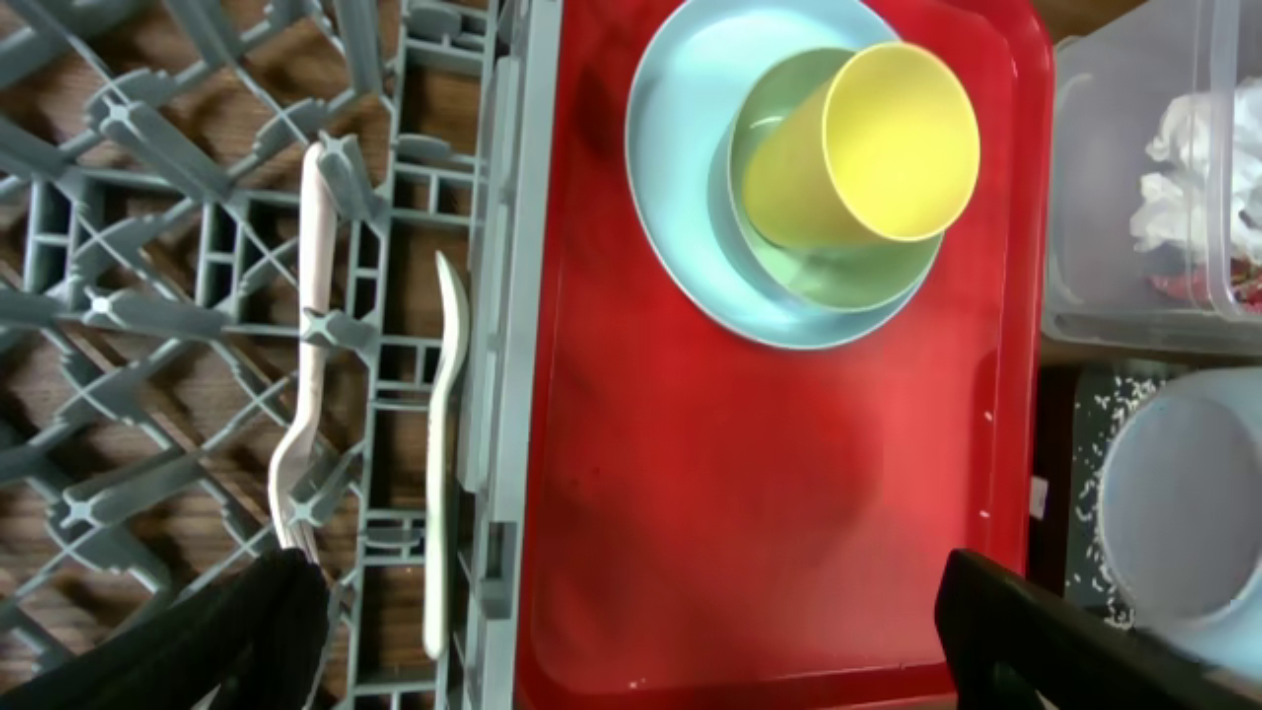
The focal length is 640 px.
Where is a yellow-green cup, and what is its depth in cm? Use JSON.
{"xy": [860, 176], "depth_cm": 28.5}
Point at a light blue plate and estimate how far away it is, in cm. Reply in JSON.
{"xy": [724, 38], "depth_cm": 31.3}
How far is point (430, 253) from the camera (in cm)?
27.5
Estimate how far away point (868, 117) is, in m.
0.271
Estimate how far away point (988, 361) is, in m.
0.376
